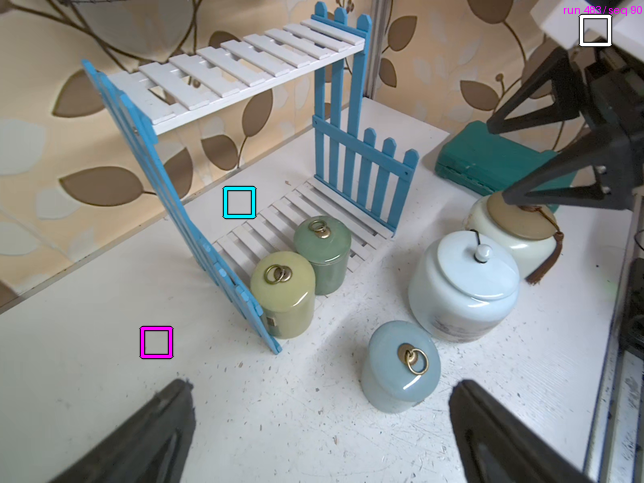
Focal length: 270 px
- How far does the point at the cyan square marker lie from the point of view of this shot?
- 554 mm
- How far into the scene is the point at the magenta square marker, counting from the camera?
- 384 mm
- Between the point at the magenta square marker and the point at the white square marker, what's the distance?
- 525 mm
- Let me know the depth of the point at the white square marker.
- 163 mm
